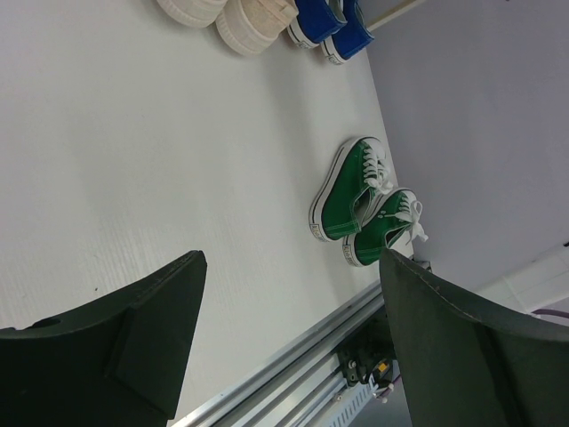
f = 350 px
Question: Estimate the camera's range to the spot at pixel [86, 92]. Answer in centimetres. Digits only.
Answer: 32.4

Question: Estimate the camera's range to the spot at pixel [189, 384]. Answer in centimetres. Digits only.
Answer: 35.9

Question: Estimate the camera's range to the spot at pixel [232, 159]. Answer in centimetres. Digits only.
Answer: 44.1

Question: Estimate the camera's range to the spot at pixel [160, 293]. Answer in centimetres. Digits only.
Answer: 9.9

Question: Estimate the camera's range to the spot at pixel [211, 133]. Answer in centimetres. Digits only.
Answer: 42.3

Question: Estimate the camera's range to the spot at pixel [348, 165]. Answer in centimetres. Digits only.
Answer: 58.1

